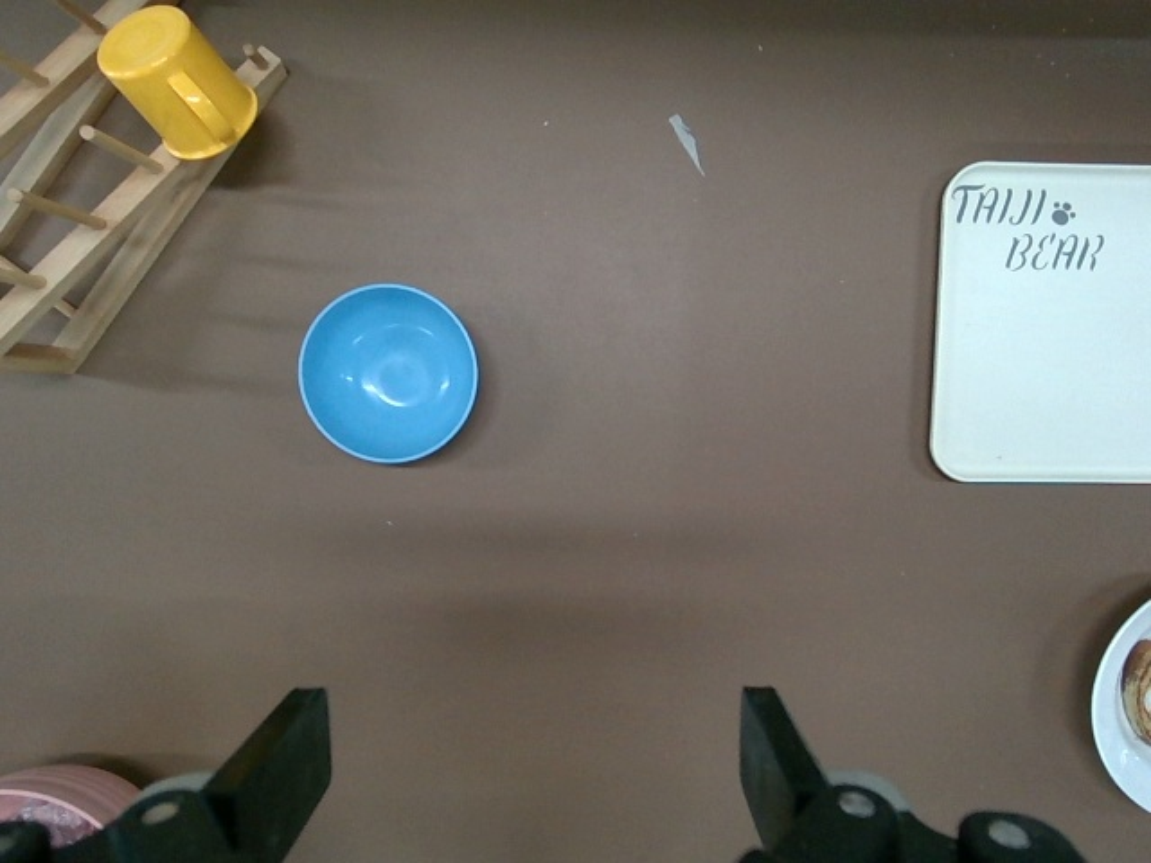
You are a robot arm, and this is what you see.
> What's the distance to the round glossy blue bowl from the camera position? Use cm. No need to be exact.
56 cm
> how wide the round glossy blue bowl is? Use cm. No need to be exact.
13 cm
> Estimate depth: the slatted wooden rack. Use cm. No need to be exact.
52 cm
> Now determine: the white plate @ [1040, 400] or the yellow mug, which is farther from the camera?
the white plate
